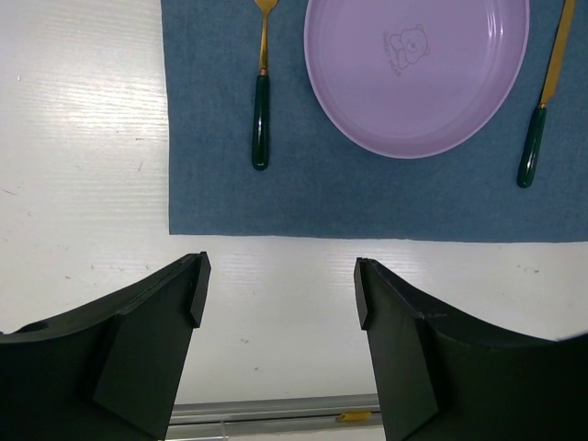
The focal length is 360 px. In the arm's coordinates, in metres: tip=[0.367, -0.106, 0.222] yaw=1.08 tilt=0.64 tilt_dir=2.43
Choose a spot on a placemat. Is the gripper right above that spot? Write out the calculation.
Placemat: pixel (367, 202)
Going straight down, the gripper lands at: (254, 187)
Error right in the picture ≈ 0.114 m
Error up in the picture ≈ -0.017 m
Picture right, in the arm's axes = (cos(yaw), sin(yaw)) = (cos(1.08), sin(1.08)) = (0.471, 0.882)
Picture up, in the arm's axes = (-sin(yaw), cos(yaw)) = (-0.882, 0.471)
Move = error right × picture right + error up × picture up = 0.114 × (0.471, 0.882) + (-0.017) × (-0.882, 0.471) = (0.069, 0.093) m
Goal = tip + move = (0.367, -0.106) + (0.069, 0.093) = (0.436, -0.013) m
Length of the move = √(0.069² + 0.093²) = 0.116 m
Lined up (within 0.02 m)? 0.116 ≥ 0.02, so no
